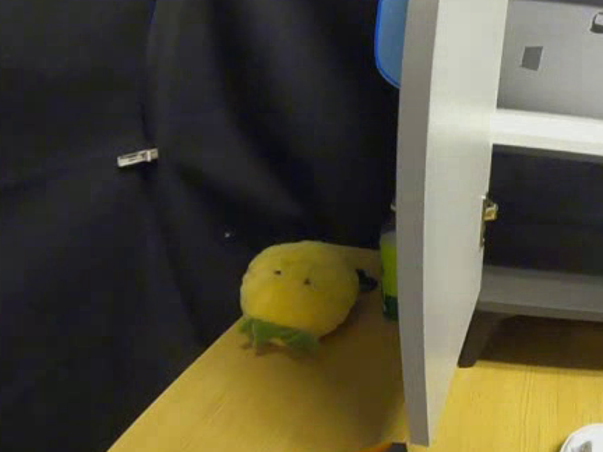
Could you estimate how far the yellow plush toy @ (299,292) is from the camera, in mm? 574 mm
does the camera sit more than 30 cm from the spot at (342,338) Yes
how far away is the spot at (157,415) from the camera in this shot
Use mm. 496 mm
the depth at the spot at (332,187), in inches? 34.5 in
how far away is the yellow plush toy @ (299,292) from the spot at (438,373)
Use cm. 32.5 cm
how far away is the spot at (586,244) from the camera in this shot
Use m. 0.525 m
